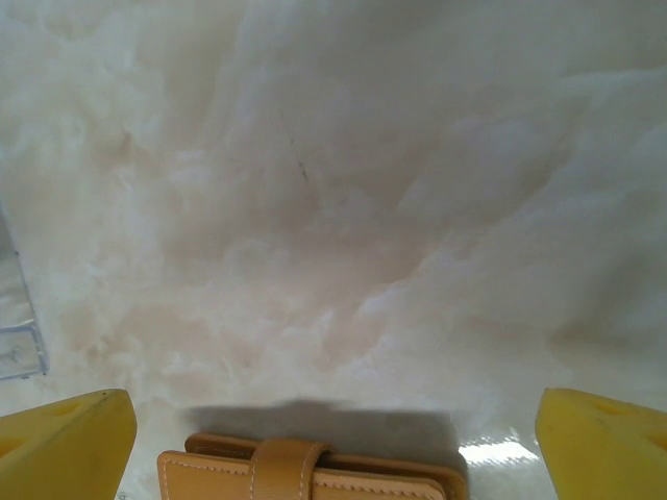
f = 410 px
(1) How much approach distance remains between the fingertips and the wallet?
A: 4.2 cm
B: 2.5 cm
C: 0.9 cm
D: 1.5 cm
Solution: B: 2.5 cm
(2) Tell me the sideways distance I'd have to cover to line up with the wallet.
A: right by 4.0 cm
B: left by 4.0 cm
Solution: B: left by 4.0 cm
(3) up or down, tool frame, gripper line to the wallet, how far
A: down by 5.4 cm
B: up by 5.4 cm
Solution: A: down by 5.4 cm
